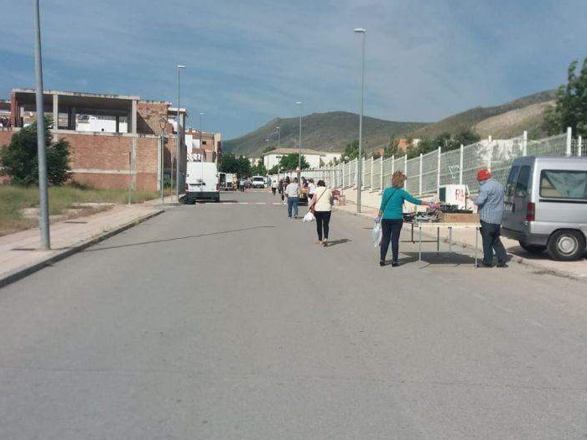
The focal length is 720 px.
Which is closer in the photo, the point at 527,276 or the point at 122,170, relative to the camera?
the point at 527,276

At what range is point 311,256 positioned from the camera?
1528cm

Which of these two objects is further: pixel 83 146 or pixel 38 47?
pixel 83 146

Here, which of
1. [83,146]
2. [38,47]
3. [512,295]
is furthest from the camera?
[83,146]

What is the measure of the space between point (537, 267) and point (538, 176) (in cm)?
178

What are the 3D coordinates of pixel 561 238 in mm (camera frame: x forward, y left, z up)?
(13931, -5274, -364)

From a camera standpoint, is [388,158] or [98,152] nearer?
[388,158]

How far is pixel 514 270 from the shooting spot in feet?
43.7

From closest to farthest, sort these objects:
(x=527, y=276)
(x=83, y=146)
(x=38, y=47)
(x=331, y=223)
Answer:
(x=527, y=276) → (x=38, y=47) → (x=331, y=223) → (x=83, y=146)

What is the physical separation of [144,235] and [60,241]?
351 centimetres

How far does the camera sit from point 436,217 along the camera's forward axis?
575 inches

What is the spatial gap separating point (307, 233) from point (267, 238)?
2.31 metres

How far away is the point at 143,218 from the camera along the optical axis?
26839 millimetres

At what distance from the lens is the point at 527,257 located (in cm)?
1492

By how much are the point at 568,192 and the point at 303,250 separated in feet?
19.5

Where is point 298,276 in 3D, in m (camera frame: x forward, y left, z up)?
(11.94, -0.09, -0.95)

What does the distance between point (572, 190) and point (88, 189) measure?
44876 millimetres

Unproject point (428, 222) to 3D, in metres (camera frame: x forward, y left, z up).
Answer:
(14.34, -2.71, -0.05)

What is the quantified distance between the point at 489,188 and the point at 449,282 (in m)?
2.30

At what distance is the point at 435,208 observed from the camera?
595 inches

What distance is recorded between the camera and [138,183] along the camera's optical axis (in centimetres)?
6226

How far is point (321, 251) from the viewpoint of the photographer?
53.8ft

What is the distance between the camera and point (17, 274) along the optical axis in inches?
453
